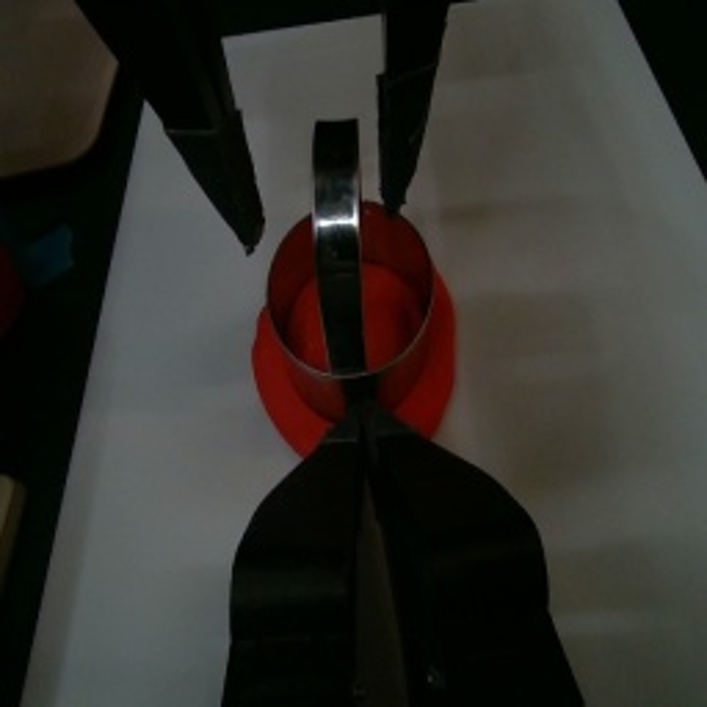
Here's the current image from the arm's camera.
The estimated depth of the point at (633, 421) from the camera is 144 mm.
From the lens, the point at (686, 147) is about 188 mm away.
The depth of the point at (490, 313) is 163 mm.
